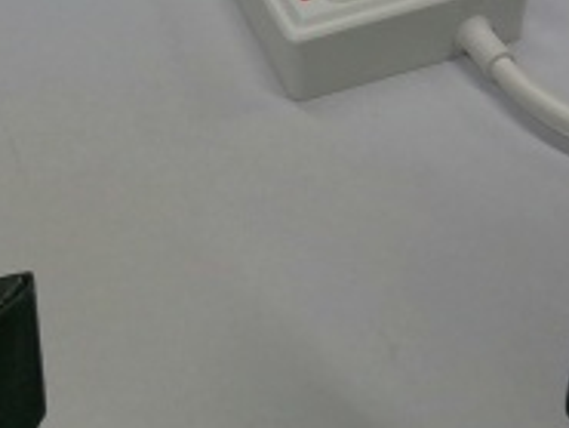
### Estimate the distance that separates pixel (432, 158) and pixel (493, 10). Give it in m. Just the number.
0.061

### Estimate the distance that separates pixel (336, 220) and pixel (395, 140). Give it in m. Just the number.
0.038

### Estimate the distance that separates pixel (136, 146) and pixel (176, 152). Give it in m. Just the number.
0.015

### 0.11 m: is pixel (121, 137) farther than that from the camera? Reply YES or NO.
YES

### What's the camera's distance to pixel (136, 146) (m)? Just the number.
0.228

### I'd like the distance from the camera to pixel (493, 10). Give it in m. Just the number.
0.235

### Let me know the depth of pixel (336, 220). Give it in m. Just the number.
0.199

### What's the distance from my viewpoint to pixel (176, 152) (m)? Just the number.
0.225

